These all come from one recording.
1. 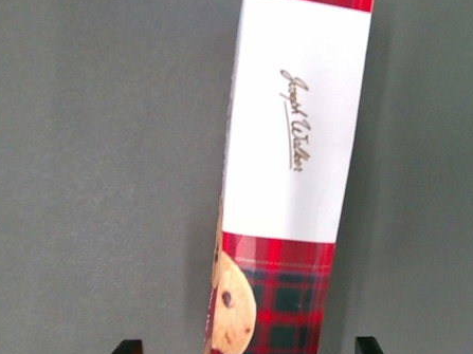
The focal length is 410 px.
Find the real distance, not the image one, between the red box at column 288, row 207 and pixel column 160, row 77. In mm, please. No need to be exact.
They're about 118 mm apart.

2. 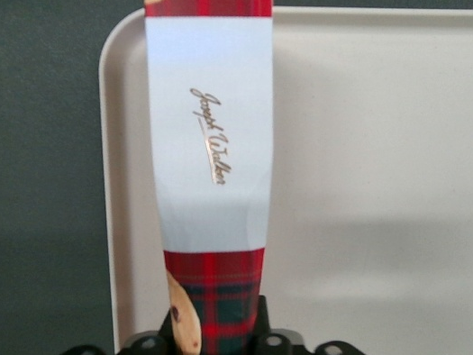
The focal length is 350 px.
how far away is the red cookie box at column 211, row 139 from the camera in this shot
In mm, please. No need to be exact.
108 mm from the camera.

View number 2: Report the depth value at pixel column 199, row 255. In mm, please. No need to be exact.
It's about 112 mm away.

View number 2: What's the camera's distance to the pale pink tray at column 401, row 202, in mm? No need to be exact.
Maybe 203 mm.

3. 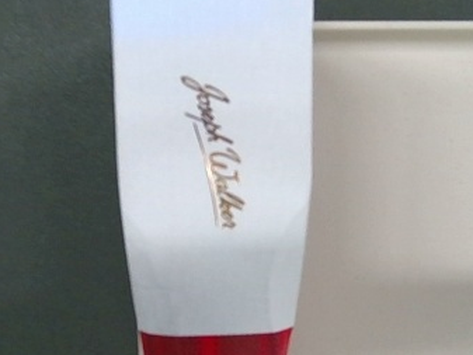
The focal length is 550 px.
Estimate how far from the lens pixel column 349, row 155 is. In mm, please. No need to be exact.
It's roughly 231 mm from the lens.

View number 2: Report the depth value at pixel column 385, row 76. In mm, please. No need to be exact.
I'd estimate 196 mm.

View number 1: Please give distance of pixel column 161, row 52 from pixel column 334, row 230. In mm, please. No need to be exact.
They're about 133 mm apart.

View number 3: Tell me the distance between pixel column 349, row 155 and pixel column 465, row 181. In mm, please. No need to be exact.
Straight line: 51 mm.

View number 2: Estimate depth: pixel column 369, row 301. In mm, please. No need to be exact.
I'd say 207 mm.

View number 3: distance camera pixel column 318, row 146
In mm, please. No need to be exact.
Looks like 231 mm.

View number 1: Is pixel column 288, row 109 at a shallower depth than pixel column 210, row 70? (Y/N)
Y.

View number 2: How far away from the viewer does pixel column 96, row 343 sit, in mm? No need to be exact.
205 mm, roughly.

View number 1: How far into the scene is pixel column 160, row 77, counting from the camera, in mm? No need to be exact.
The depth is 208 mm.

